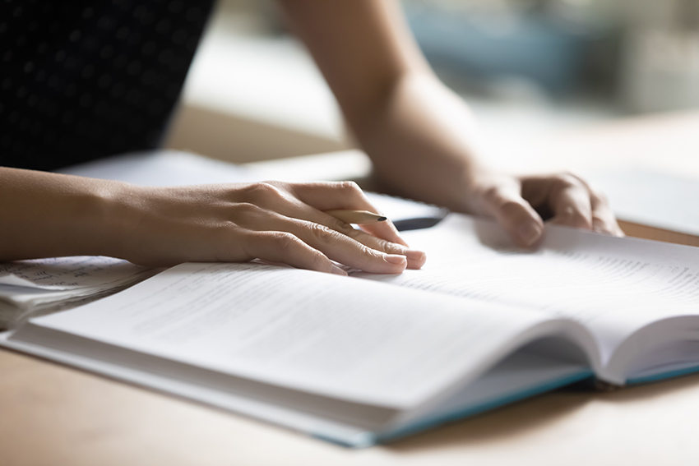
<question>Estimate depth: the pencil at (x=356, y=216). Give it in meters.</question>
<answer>0.611 meters</answer>
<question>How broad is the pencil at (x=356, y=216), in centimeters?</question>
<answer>0.7 centimeters</answer>
